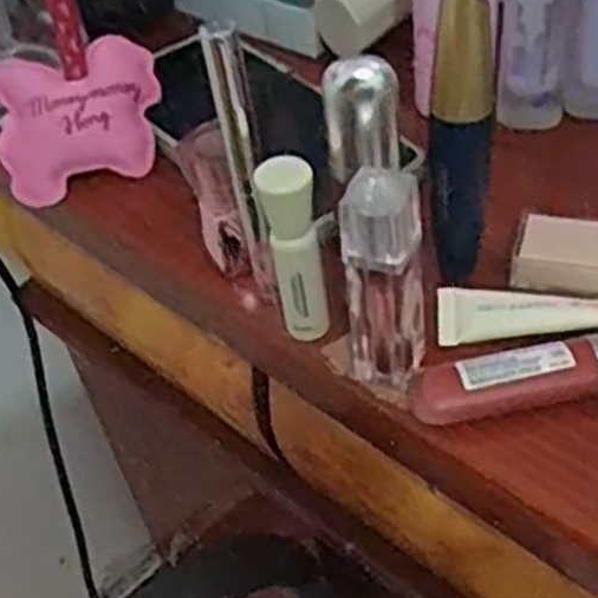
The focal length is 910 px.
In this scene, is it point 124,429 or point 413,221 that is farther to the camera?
point 124,429

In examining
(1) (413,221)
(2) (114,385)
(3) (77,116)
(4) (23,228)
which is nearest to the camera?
(1) (413,221)

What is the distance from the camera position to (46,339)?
2.206ft

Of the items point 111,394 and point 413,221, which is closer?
point 413,221

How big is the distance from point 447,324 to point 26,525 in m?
0.643

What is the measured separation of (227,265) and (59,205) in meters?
0.106

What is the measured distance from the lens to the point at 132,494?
0.801 metres

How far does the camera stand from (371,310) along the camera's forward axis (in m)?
0.318

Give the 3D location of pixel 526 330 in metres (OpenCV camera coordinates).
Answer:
(0.085, 0.012, 0.339)

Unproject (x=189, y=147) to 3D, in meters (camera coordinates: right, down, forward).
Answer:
(-0.041, -0.056, 0.365)

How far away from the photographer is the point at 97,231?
1.494ft

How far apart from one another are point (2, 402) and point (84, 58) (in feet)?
1.477

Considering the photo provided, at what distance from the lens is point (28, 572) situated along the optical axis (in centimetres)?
88.6

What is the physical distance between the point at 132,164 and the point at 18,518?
536 millimetres

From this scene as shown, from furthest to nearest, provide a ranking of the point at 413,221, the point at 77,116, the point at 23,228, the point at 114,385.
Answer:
the point at 114,385 → the point at 23,228 → the point at 77,116 → the point at 413,221

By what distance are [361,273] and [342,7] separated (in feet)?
0.623

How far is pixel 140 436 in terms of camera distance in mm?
772

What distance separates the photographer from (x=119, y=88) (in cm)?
43.5

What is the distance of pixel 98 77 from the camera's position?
43.4cm

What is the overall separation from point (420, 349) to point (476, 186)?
0.065m

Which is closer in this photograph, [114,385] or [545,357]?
[545,357]

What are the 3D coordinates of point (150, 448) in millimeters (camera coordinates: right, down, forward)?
(-127, 130, 781)

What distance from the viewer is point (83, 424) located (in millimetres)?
747
